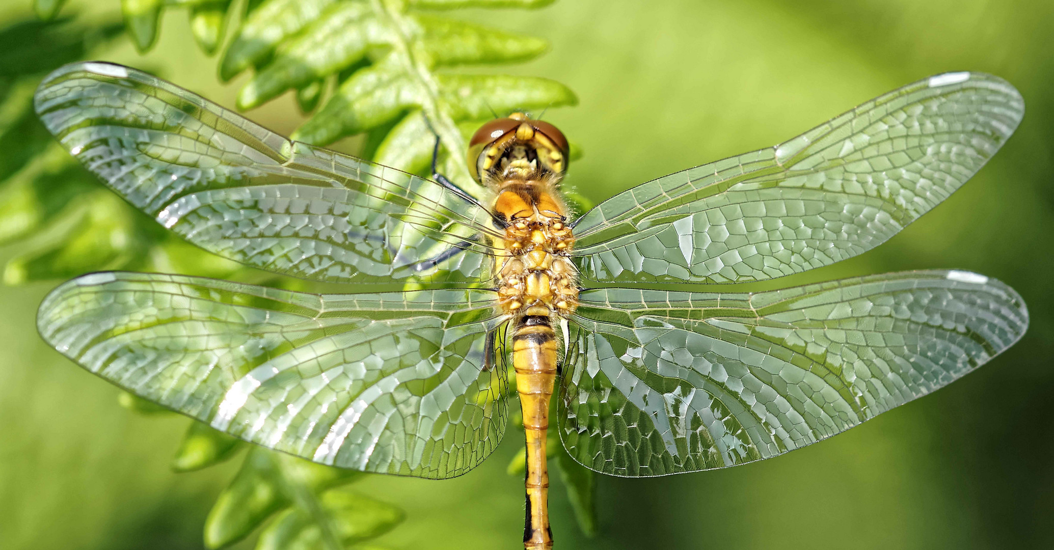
### Tell me the distance between the camera and the dragonfly.
[A] 1.7 in [B] 0.9 in
[A]

### Please estimate how far point 680,214 lies from the dragonfly @ 529,283.
0.4 in

### Can you tell how far point 430,368 is from the camera?
[A] 0.8 in [B] 3.0 in [C] 1.6 in
[C]

### How far are point 788,391 and point 430,368 from each other?
0.7 in

### Estimate how far from the lens point 680,214 is.
[A] 1.7 in [B] 0.8 in [C] 0.4 in [D] 0.2 in
[A]

### the depth at point 28,62?
[A] 3.7 in [B] 2.0 in
[B]

